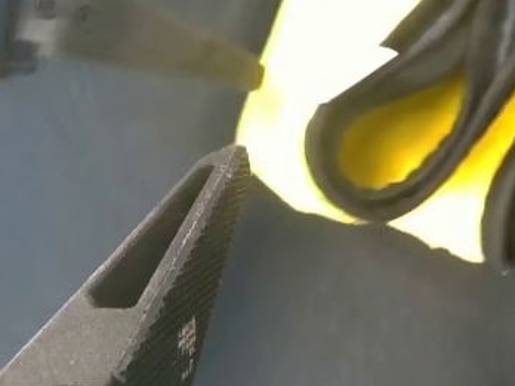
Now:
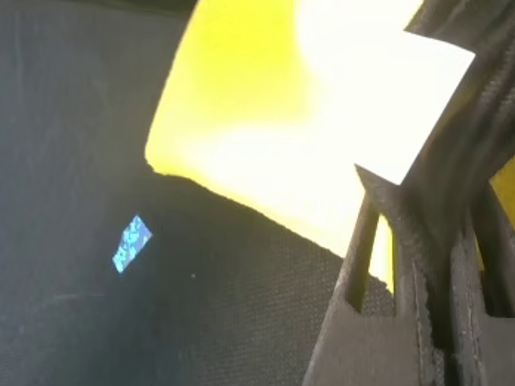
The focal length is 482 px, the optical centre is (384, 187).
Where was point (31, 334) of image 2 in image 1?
hidden
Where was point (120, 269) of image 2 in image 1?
hidden
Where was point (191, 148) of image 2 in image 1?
[266, 150]
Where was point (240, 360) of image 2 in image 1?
[309, 302]
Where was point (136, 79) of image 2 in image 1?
[201, 89]
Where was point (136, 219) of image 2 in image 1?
hidden
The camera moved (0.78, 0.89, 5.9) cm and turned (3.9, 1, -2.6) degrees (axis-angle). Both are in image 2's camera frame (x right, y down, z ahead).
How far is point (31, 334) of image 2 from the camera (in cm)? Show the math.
In image 1: hidden, so can't triangulate
Depth by eye ≈ 23.7 cm
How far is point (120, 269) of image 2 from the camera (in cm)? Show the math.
In image 1: hidden, so can't triangulate
Depth by eye ≈ 21.4 cm
